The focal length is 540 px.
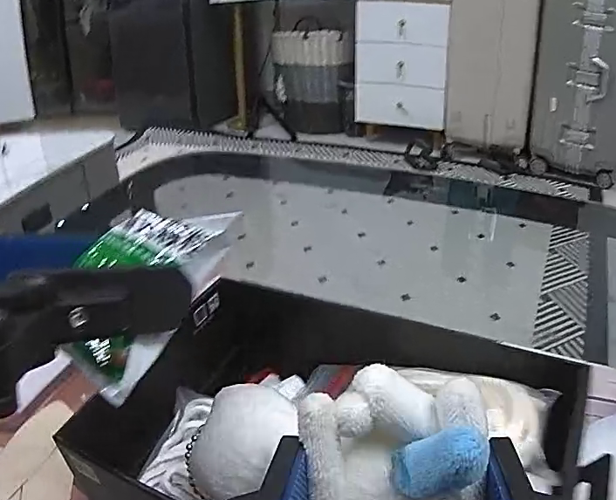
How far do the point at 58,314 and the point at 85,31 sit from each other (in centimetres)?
284.0

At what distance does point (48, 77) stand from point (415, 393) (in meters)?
3.216

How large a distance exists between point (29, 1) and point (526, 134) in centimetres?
269.7

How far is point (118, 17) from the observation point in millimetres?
2245

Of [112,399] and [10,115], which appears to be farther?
[10,115]

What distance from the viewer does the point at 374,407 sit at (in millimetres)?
114

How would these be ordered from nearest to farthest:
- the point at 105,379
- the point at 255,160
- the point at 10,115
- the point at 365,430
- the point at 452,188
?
the point at 365,430, the point at 105,379, the point at 452,188, the point at 255,160, the point at 10,115

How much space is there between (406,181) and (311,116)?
1.640 metres

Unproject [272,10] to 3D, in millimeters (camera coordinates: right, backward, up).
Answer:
(-197, -2318, 1116)

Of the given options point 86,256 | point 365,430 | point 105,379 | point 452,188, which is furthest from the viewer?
point 452,188

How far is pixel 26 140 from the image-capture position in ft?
4.096

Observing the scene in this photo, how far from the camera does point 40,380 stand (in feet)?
1.026

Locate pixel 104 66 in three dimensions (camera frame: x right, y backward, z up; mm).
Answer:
(-1059, -2493, 947)

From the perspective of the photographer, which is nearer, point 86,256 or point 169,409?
point 86,256

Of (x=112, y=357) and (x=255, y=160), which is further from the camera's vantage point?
(x=255, y=160)

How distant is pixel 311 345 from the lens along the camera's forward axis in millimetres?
248

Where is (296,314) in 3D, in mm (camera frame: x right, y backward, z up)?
(-6, -246, -30)

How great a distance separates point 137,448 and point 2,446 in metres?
0.122

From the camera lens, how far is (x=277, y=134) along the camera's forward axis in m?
2.269

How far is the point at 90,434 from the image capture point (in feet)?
0.617

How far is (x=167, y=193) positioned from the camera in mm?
654

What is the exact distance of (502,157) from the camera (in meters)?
1.834

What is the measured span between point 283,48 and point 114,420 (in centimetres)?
210.6
